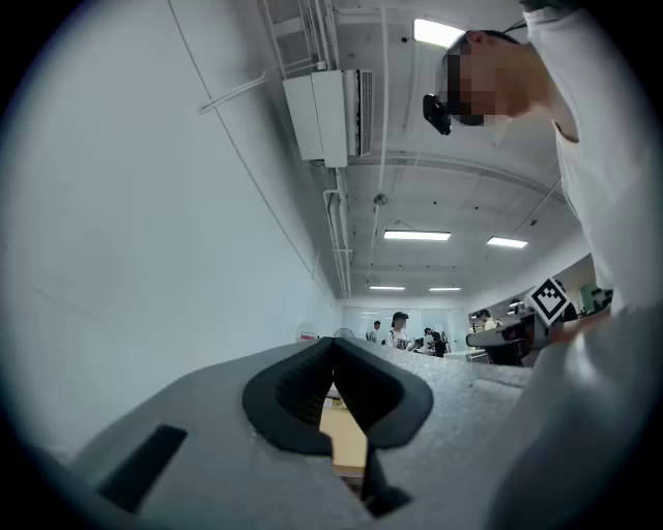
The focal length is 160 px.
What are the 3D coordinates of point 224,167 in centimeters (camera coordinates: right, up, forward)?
(-65.6, 58.8, 77.1)

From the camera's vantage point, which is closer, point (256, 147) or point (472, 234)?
point (256, 147)

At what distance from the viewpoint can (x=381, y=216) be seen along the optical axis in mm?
3396

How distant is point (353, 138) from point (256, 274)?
164.5 cm

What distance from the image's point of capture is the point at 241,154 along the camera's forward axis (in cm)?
89.2

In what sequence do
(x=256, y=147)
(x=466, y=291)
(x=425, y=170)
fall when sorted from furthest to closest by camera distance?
1. (x=466, y=291)
2. (x=425, y=170)
3. (x=256, y=147)

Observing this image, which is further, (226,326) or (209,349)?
(226,326)

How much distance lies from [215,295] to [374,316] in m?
5.351

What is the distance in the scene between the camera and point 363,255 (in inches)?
195.72

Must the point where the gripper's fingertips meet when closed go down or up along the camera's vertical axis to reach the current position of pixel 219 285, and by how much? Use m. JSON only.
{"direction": "down", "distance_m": 0.090}

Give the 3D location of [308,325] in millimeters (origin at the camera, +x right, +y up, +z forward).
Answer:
(-323, -947, 2194)

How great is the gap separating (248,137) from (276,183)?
54.3cm

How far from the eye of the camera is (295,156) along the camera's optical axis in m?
1.807

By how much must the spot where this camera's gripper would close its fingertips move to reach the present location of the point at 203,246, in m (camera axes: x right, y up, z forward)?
(-0.694, 0.134, 0.599)

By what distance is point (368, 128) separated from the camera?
1.289 m

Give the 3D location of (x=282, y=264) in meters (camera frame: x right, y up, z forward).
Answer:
(-0.526, -0.031, 1.674)

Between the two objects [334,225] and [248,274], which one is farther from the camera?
[334,225]

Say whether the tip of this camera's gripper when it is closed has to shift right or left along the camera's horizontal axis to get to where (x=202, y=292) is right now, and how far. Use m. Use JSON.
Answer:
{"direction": "left", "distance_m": 0.706}

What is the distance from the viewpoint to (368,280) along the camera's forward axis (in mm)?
5904

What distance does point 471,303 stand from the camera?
488.5 cm

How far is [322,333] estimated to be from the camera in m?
3.798

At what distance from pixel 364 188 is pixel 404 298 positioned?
14.658 ft

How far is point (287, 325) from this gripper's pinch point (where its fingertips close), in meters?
1.932

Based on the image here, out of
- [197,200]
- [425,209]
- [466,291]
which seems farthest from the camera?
[466,291]

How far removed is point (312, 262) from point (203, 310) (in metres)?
2.143

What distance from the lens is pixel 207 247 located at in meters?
0.740

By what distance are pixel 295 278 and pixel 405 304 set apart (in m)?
4.875
